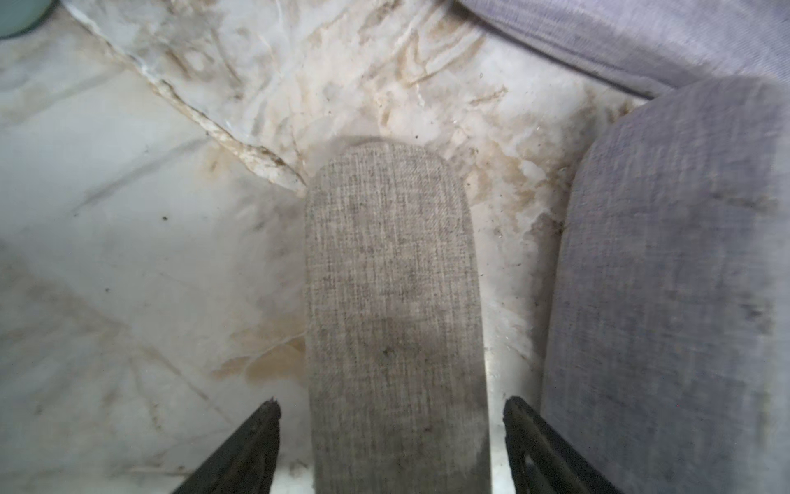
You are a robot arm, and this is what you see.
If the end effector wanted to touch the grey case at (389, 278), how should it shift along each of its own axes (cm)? Head 0.0cm left, 4.2cm up and 1.4cm forward.
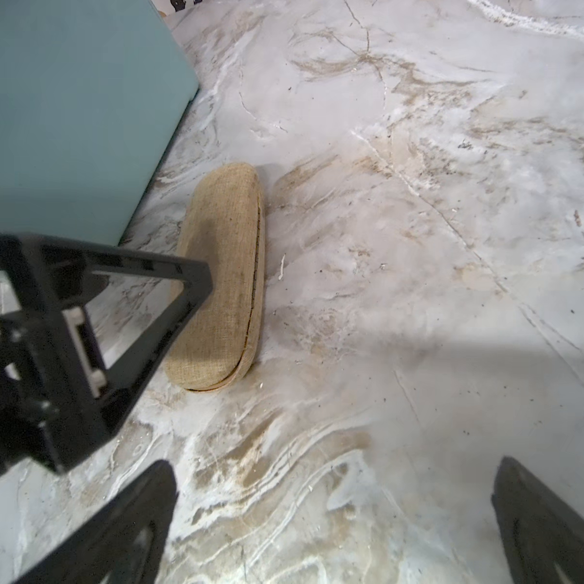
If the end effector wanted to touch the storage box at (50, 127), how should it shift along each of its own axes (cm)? Head 21.8cm left, 8.0cm up and 21.0cm forward.
